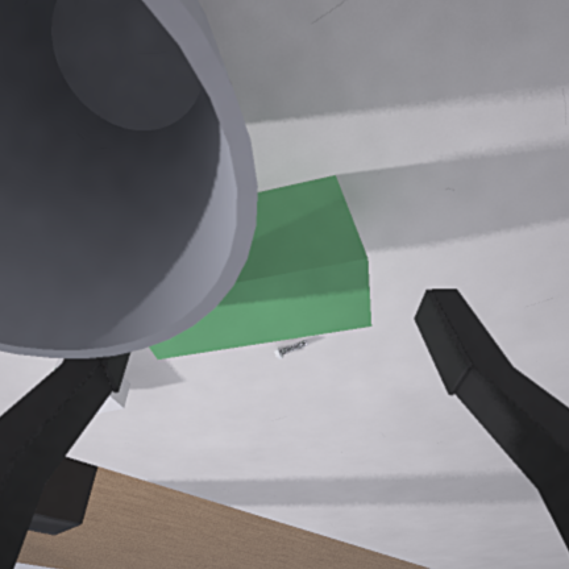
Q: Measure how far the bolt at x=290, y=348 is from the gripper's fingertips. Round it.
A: I'd put it at 11cm.
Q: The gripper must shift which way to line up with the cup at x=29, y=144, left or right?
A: The answer is left.
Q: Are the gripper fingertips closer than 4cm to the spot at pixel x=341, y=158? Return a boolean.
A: False
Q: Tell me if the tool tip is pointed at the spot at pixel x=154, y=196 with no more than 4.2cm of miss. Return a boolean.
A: False
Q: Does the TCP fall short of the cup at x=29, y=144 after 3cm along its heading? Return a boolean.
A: False
